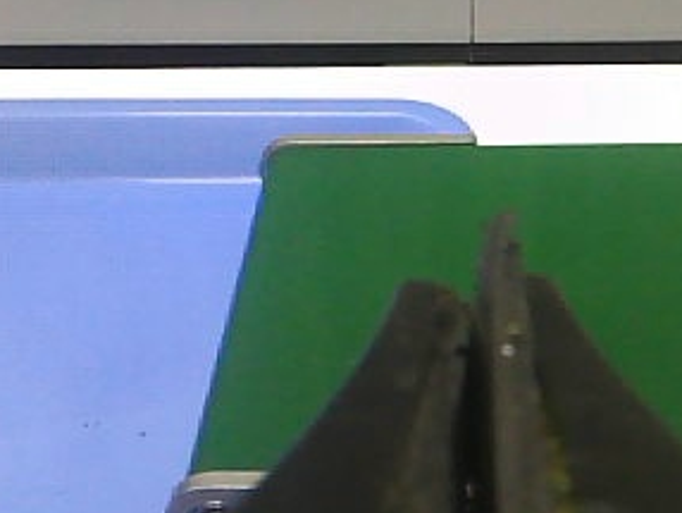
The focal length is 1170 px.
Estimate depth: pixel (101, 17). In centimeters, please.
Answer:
60.9 centimeters
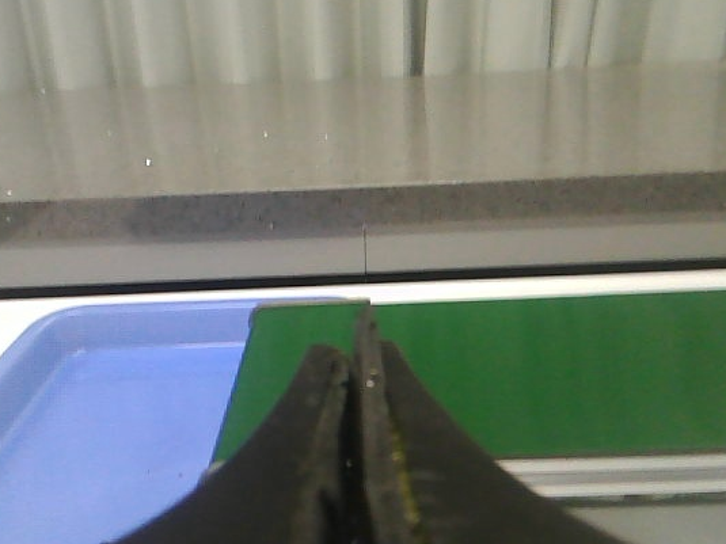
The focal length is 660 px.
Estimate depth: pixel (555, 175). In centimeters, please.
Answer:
59.1 centimeters
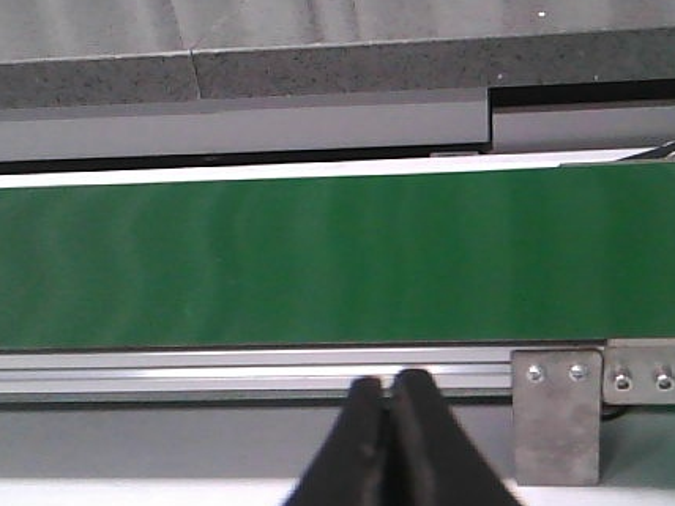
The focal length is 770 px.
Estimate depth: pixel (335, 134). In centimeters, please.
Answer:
62.2 centimeters
